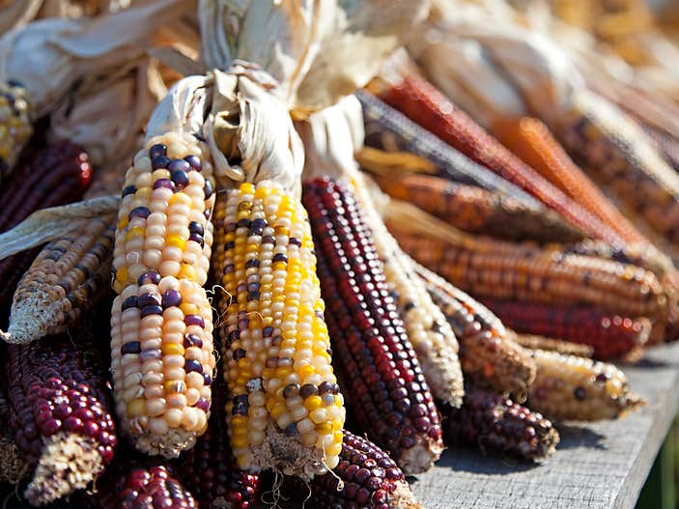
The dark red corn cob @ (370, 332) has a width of 3 cm.
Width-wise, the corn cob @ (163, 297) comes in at 3 cm.
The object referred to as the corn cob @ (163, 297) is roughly 12 cm long.
